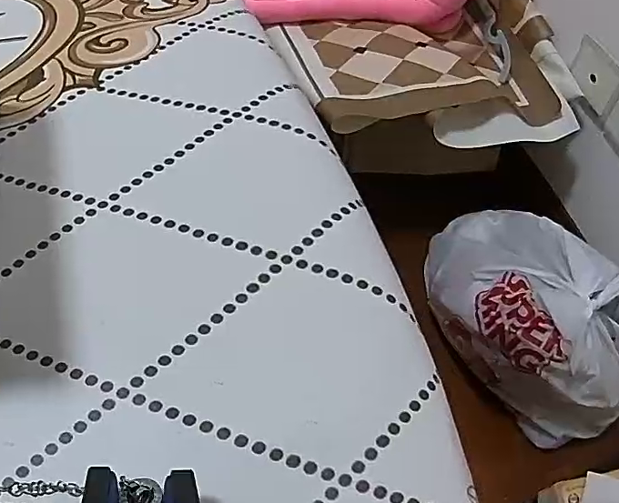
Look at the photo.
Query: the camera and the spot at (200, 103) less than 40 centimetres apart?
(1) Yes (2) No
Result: (1)
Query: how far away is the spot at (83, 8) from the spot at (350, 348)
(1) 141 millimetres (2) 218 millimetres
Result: (2)
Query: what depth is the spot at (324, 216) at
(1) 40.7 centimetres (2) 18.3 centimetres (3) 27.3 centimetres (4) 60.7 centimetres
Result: (2)
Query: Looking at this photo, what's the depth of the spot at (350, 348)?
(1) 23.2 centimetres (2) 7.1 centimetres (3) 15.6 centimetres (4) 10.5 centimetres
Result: (3)
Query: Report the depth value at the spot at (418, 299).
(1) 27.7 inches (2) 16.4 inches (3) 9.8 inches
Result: (1)
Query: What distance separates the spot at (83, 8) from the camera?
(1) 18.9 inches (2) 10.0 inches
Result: (2)
